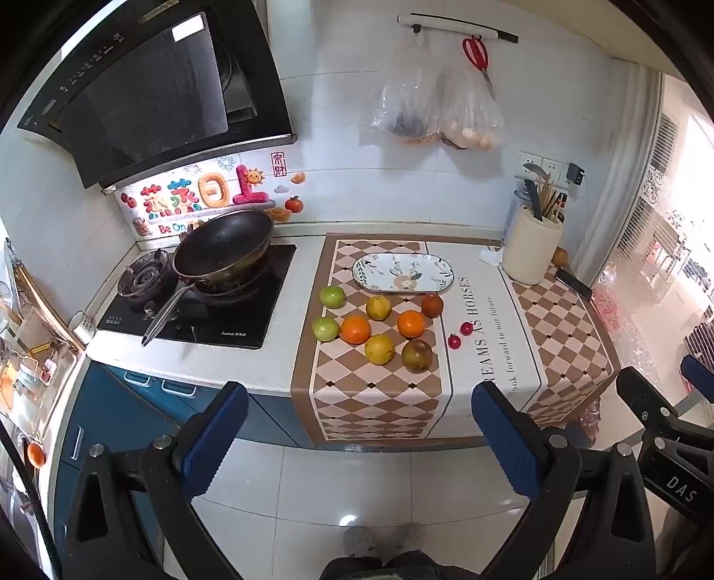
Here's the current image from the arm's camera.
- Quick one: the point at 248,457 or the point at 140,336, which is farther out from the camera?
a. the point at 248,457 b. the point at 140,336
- a
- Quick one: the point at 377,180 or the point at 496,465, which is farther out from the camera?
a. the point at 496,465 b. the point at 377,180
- a
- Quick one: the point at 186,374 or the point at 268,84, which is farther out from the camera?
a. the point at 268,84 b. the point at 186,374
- b
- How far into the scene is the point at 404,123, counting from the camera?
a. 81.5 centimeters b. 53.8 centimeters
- b
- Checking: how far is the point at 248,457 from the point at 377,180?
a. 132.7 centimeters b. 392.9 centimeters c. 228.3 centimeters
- a
